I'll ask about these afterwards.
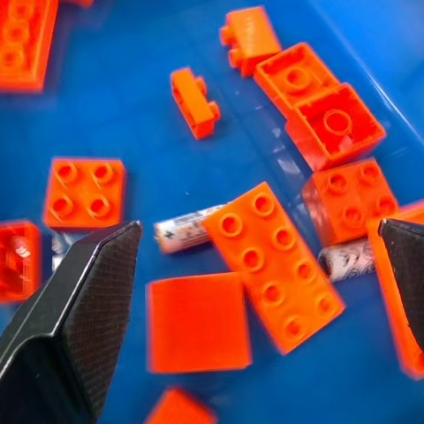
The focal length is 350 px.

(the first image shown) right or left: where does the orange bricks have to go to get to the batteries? Left
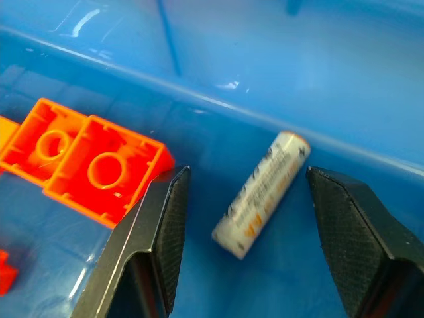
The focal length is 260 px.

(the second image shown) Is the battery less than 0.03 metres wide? Yes
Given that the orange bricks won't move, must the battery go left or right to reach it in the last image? Left
